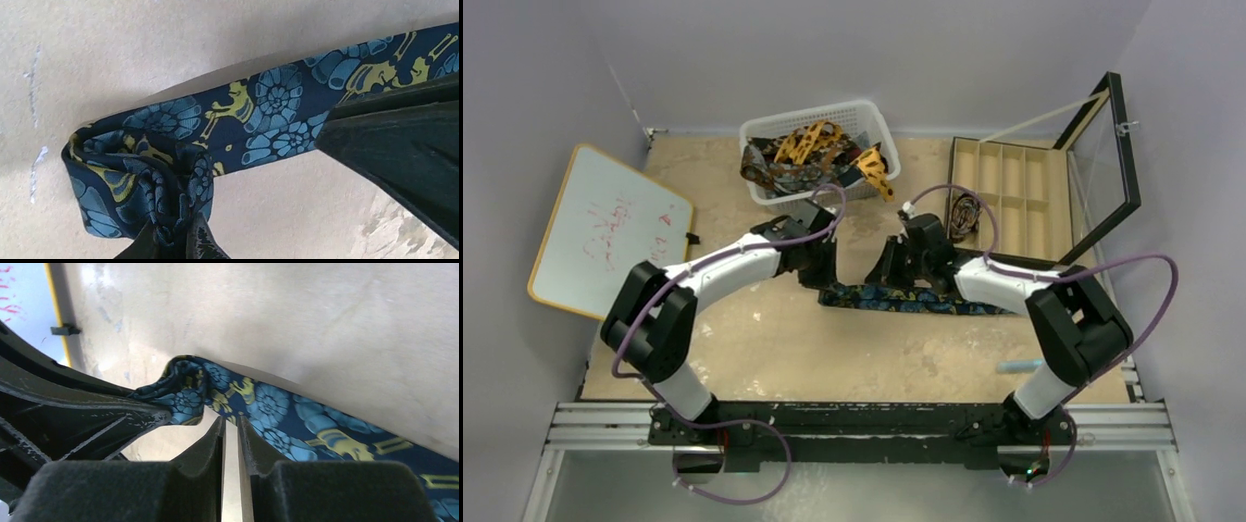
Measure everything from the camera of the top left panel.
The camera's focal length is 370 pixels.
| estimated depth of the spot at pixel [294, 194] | 24.1 cm |
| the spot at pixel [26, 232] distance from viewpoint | 17.5 cm |
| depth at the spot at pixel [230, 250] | 23.7 cm |
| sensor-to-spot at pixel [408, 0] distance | 21.9 cm |
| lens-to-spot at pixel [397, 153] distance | 13.6 cm |
